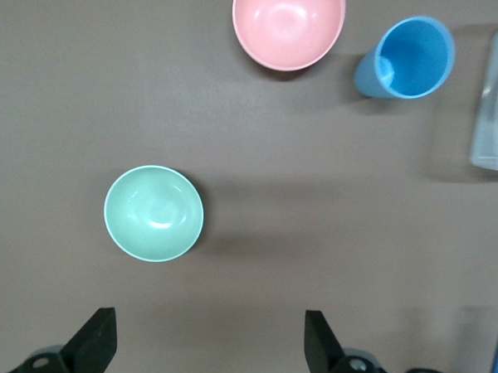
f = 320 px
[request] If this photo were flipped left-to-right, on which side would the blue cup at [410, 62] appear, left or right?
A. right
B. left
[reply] B.
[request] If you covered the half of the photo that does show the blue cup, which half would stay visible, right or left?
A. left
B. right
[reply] A.
